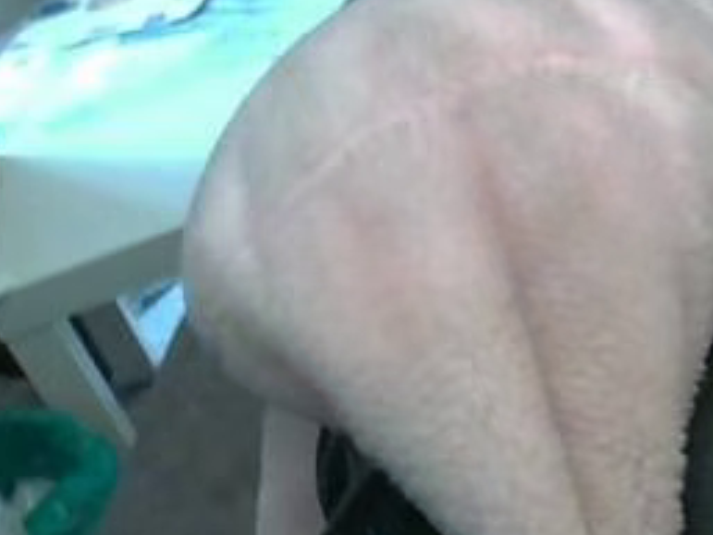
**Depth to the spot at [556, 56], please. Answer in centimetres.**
Depth: 7.2 centimetres.

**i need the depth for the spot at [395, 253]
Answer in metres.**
It's roughly 0.065 metres from the lens.

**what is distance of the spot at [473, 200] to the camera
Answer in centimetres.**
Estimated at 6.6 centimetres.

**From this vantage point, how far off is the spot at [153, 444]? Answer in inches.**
The camera is 17.5 inches from the spot at [153, 444].

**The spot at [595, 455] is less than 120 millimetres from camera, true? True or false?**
true

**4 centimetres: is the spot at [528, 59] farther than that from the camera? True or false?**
true

